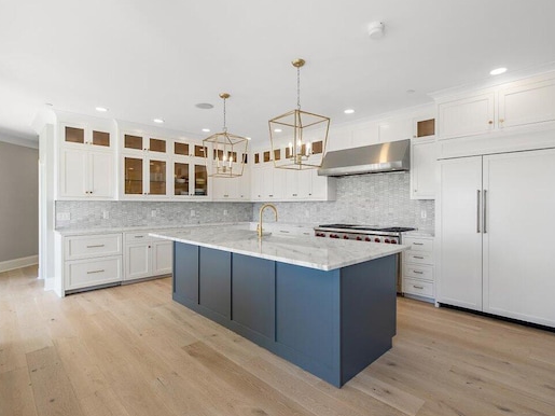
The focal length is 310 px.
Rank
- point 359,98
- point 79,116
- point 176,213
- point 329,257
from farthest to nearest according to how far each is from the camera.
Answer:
point 176,213 → point 79,116 → point 359,98 → point 329,257

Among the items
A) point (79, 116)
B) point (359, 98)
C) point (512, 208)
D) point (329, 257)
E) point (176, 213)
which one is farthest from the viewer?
point (176, 213)

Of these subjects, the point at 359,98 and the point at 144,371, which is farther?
the point at 359,98

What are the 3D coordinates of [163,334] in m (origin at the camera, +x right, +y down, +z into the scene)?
(-1.11, 1.23, 2.99)

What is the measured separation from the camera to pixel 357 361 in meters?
2.24

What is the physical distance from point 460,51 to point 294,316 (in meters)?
2.66

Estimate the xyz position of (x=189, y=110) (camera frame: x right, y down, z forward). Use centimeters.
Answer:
(-123, -136, 436)

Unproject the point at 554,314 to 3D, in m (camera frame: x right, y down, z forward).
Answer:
(2.64, 1.02, 2.84)

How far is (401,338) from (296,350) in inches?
43.5

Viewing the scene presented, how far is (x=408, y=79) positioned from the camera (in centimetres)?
324

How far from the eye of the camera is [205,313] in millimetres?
3398

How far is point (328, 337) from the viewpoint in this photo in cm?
215

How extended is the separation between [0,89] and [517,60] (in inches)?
216

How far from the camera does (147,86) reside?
352cm

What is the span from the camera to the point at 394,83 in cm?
336

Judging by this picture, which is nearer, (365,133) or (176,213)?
(365,133)

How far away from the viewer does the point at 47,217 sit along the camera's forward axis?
4663mm

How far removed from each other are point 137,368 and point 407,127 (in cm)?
417

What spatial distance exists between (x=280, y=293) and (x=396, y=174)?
3.02 m

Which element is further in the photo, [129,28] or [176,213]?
[176,213]

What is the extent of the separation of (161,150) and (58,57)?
257 cm

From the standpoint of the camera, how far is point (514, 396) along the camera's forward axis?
1.94 metres

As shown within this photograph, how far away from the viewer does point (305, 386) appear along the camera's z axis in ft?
6.88
